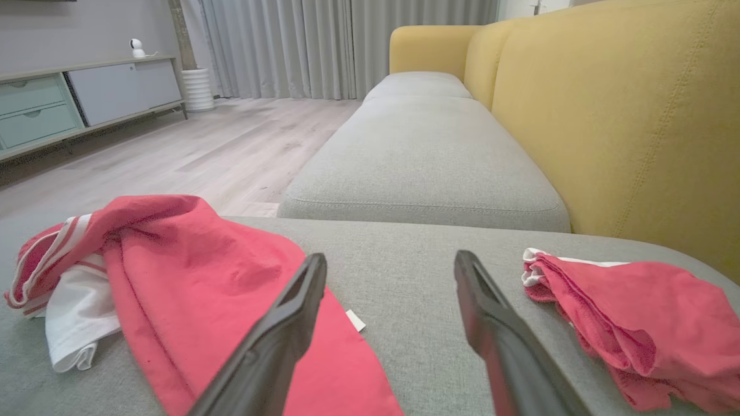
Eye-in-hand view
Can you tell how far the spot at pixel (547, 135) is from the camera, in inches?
30.8 inches
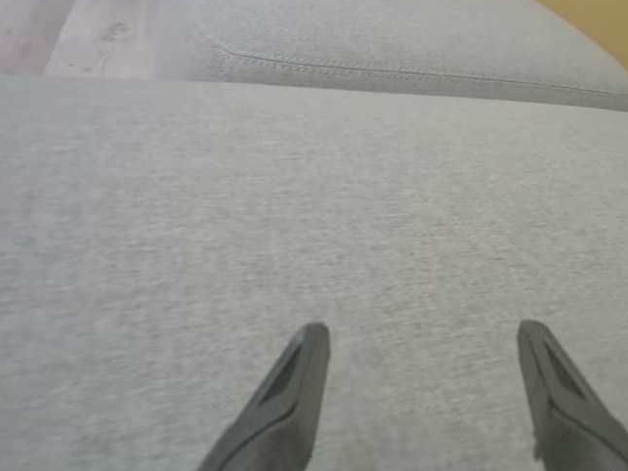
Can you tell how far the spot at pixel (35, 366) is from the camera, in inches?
5.0 inches
